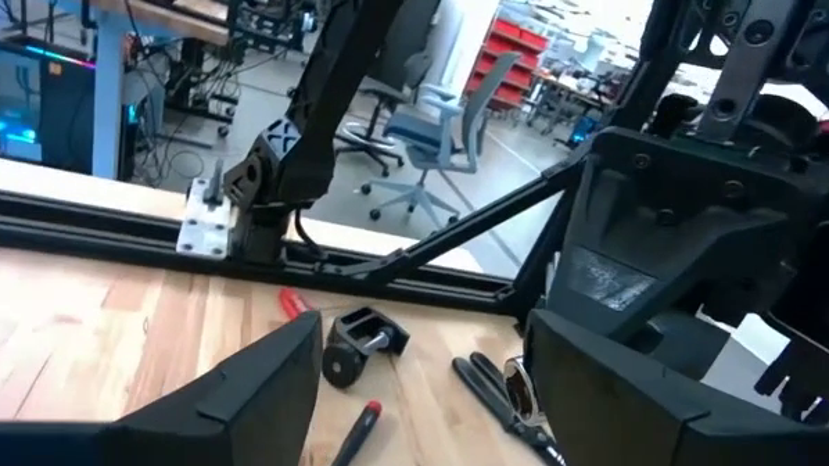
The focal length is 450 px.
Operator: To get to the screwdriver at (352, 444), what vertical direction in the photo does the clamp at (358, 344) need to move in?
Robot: Down.
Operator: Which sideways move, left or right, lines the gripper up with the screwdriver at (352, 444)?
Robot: Left.
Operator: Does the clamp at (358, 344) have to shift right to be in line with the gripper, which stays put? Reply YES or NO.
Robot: YES.
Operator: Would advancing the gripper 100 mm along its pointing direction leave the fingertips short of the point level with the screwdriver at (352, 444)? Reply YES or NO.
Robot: YES.
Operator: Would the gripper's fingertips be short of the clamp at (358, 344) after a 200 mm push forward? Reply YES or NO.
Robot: YES.
